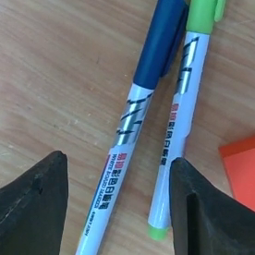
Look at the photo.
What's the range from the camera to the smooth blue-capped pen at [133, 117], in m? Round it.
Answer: 0.17
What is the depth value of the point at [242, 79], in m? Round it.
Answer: 0.18
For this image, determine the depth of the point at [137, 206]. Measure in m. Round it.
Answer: 0.20
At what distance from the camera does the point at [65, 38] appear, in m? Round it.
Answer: 0.18
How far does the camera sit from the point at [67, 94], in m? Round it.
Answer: 0.18
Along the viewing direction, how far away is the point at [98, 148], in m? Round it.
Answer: 0.19
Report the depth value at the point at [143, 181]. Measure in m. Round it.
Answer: 0.20
